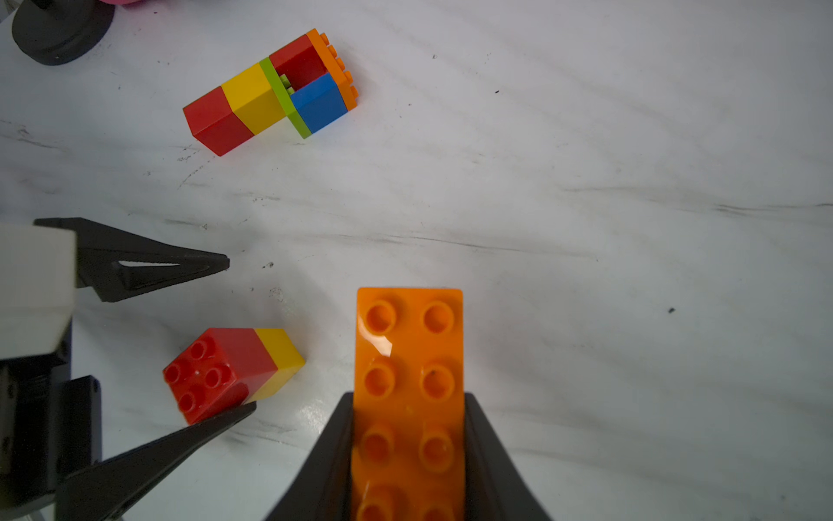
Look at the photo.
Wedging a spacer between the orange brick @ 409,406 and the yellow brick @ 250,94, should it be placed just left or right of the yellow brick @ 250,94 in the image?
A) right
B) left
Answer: A) right
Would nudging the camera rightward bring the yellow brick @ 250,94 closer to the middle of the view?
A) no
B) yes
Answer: A) no
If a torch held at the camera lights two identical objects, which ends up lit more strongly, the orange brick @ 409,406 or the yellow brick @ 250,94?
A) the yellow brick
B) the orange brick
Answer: B) the orange brick
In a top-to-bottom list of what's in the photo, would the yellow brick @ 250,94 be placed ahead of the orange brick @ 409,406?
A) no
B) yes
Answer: B) yes
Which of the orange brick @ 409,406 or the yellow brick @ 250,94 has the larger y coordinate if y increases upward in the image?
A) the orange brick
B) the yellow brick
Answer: B) the yellow brick
